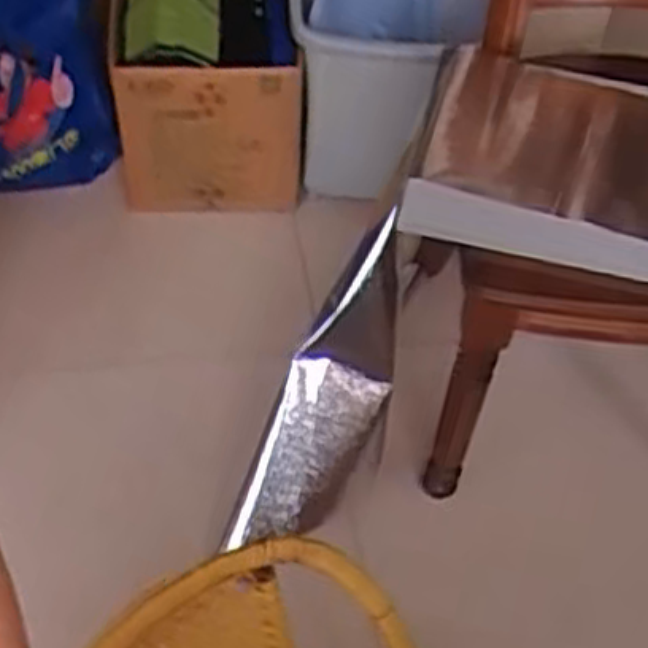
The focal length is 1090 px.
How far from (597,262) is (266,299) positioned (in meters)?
0.650

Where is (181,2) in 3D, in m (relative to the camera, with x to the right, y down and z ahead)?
(-0.201, -0.453, 1.565)

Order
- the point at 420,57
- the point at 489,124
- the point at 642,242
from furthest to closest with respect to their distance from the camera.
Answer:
the point at 420,57, the point at 489,124, the point at 642,242

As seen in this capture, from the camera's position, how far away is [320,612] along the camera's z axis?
49.34 inches

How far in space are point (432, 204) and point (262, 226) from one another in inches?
21.60

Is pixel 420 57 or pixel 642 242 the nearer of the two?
pixel 642 242

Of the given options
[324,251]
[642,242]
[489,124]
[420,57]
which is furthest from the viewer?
[324,251]

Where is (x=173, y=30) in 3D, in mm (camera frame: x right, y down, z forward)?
(-215, -418, 1583)

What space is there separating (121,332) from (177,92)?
365 millimetres

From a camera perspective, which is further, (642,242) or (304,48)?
(304,48)

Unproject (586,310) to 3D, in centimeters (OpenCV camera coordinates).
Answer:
(27.3, -1.3, 113.8)

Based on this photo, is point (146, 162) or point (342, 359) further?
point (146, 162)

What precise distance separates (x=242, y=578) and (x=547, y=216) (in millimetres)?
556

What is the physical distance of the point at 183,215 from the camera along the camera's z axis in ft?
5.560

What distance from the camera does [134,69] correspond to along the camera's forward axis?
1.466 metres

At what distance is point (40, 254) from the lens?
5.476 feet

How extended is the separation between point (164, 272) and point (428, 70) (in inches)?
19.71

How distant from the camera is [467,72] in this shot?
1301 mm

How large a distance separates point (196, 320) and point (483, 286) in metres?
0.641

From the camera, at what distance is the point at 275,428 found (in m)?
1.303

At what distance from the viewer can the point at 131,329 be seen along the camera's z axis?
64.92 inches

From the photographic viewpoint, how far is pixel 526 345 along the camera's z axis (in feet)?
4.727

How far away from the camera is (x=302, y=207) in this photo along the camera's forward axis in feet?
5.463
